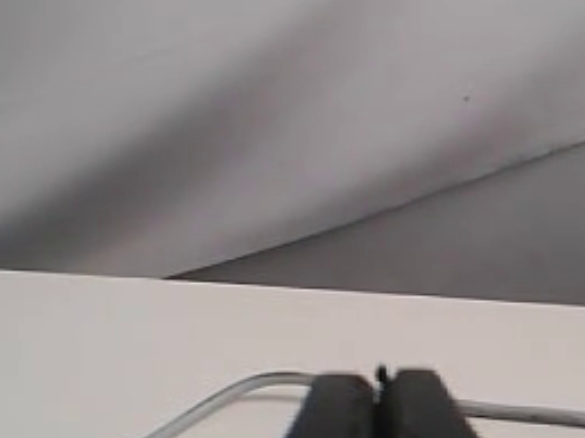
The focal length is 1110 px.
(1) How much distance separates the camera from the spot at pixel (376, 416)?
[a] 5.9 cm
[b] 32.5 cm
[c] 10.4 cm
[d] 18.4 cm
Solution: c
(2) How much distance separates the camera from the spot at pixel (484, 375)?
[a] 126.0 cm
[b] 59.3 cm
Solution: b
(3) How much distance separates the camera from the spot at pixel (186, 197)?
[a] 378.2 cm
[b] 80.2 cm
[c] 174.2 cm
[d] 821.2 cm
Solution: b
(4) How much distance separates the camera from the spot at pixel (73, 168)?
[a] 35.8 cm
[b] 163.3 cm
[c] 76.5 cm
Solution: c
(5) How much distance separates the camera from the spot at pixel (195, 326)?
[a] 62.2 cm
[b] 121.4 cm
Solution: a
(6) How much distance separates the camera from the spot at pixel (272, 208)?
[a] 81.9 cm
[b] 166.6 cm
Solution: a
